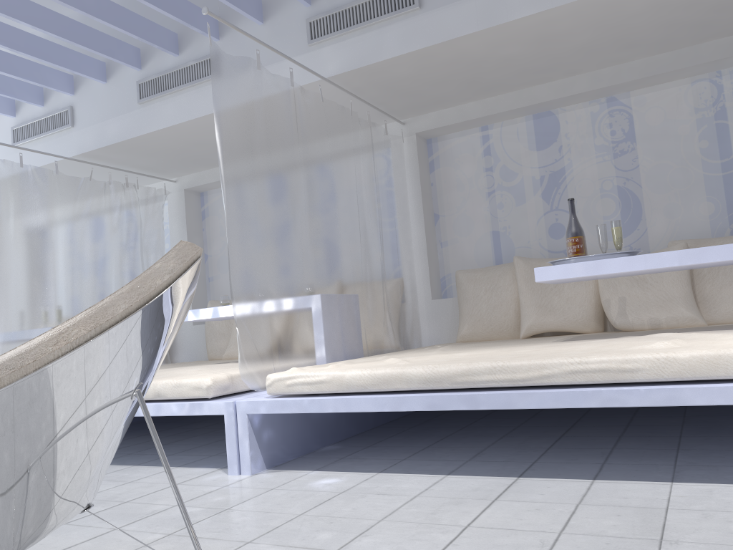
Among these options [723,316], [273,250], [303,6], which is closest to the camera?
[273,250]

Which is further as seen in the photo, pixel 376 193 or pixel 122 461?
pixel 376 193

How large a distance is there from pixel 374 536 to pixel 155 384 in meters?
1.51

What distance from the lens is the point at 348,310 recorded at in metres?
3.52

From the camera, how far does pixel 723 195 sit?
12.3 ft

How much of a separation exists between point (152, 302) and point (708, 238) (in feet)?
11.2

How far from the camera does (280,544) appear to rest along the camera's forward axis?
66.2 inches

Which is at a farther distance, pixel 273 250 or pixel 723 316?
pixel 723 316

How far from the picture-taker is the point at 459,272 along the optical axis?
14.0 ft

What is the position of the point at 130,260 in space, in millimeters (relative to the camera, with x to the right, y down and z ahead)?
(-1857, -116, 4997)

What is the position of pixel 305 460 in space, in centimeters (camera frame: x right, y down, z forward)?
(-27, 81, 276)

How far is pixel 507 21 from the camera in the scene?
10.4ft

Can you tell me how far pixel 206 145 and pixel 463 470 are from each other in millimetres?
3313

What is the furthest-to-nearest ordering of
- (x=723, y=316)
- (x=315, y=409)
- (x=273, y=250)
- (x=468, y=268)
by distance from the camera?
(x=468, y=268) > (x=723, y=316) > (x=273, y=250) > (x=315, y=409)

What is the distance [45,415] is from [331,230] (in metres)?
2.48

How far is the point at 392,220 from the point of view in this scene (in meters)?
4.18

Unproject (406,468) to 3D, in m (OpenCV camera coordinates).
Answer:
(0.15, 0.74, 2.44)

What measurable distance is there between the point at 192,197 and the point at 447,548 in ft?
15.1

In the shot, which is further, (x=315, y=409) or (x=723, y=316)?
(x=723, y=316)

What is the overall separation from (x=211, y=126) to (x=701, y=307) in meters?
3.23

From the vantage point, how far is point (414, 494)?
2.06 metres

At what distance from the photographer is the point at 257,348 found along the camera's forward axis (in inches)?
108

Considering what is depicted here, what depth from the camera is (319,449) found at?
9.84 ft
